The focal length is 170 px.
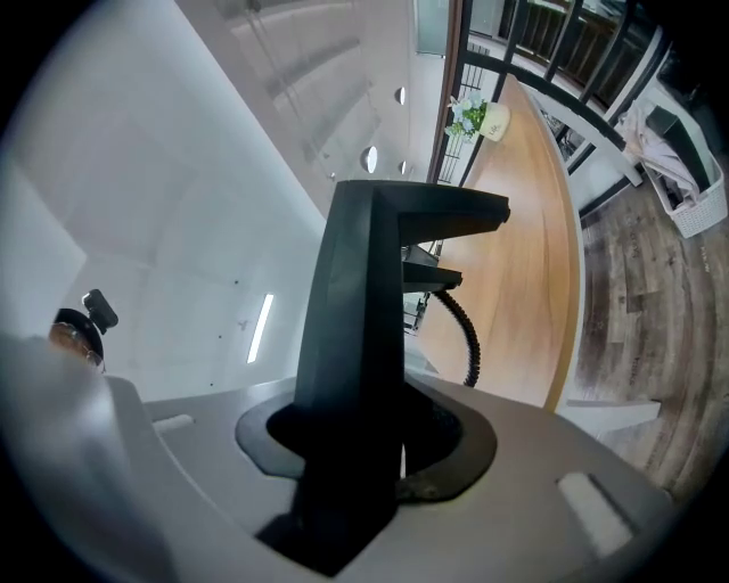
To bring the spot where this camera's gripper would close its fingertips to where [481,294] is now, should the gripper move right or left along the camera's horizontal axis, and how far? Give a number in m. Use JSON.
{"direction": "right", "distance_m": 0.300}

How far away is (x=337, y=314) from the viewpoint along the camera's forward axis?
0.07m

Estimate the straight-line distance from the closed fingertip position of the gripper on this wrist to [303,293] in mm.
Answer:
3895

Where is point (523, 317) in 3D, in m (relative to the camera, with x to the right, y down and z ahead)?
(0.248, 0.042, 0.213)

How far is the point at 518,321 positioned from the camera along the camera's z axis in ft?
0.72

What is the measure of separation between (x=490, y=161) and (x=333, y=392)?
0.81 metres

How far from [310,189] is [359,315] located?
200.1 cm

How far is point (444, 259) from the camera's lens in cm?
98.4

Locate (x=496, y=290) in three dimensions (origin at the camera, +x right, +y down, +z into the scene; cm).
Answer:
(28.1, 0.1, 31.9)

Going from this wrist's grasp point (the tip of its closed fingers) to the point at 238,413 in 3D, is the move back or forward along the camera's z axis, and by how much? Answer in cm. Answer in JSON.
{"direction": "back", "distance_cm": 5.4}

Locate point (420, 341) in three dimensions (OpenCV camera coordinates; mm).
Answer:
(318, 292, 944)

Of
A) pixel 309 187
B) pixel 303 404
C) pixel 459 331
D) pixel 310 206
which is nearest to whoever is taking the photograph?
pixel 303 404

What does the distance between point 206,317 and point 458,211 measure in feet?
10.55

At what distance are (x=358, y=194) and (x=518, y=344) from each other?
0.30 metres

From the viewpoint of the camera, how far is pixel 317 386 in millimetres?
65

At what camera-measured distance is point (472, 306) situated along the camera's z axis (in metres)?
0.42

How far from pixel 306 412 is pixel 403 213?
115 millimetres

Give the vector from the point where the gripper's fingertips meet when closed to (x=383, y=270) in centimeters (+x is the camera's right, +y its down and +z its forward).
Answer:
(1.5, -6.3, -2.4)

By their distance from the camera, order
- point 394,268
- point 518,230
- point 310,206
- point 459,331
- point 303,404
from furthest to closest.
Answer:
point 310,206, point 459,331, point 518,230, point 394,268, point 303,404

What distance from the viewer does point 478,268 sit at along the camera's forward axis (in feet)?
1.46

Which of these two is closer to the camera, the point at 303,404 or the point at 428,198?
the point at 303,404

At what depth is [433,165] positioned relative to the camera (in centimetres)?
88.8

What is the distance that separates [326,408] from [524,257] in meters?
0.36

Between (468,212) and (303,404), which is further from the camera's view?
(468,212)

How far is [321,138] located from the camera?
257.2 centimetres

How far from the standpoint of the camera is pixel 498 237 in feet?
1.17
